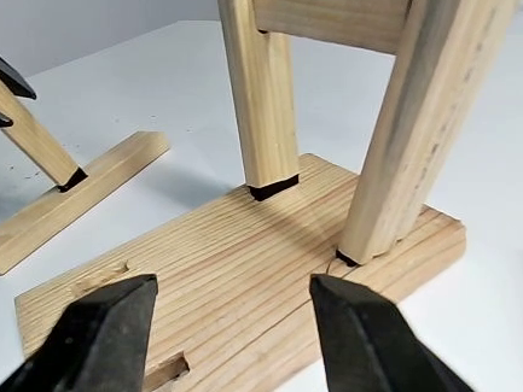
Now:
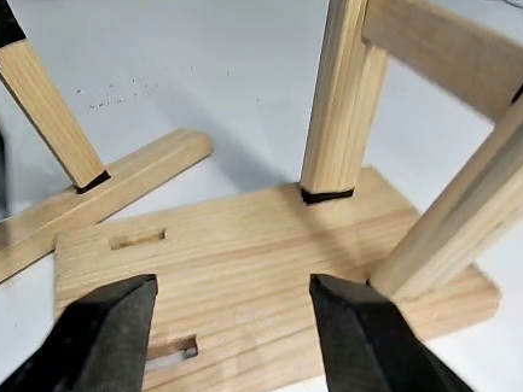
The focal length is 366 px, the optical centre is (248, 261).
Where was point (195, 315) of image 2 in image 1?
[178, 333]
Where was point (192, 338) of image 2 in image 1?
[180, 356]
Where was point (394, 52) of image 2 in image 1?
[289, 30]
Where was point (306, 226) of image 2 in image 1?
[264, 219]
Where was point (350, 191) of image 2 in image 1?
[295, 176]
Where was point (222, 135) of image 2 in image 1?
[162, 168]
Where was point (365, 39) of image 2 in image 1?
[261, 30]
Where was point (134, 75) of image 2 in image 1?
[63, 140]
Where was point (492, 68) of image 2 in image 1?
[377, 5]
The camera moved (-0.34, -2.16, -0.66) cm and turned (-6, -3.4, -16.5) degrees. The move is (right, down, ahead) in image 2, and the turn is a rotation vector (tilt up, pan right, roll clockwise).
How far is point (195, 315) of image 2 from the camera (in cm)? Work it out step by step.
Match in image 1: (178, 333)
Lens distortion: small
Without the rotation = (178, 333) rotated by (6, 3.4, 16.5) degrees = (189, 275)
Parallax in y = 275 - 315 = -40 px
Pixels from centre = 275 - 261 = 14 px
Depth = (focal length * move down - pixels from centre * move ahead) / parallax = (366 * (-2.16) - 14 * (-0.66)) / (-40) = (-790.56 - (-9.24)) / (-40) = -781.32 / (-40) = 19.5 cm
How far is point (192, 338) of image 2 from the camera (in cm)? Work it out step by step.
Match in image 1: (180, 356)
Lens distortion: small
Without the rotation = (180, 356) rotated by (6, 3.4, 16.5) degrees = (185, 296)
Parallax in y = 296 - 338 = -42 px
Pixels from centre = 296 - 261 = 35 px
Depth = (focal length * move down - pixels from centre * move ahead) / parallax = (366 * (-2.16) - 35 * (-0.66)) / (-42) = (-790.56 - (-23.1)) / (-42) = -767.46 / (-42) = 18.3 cm
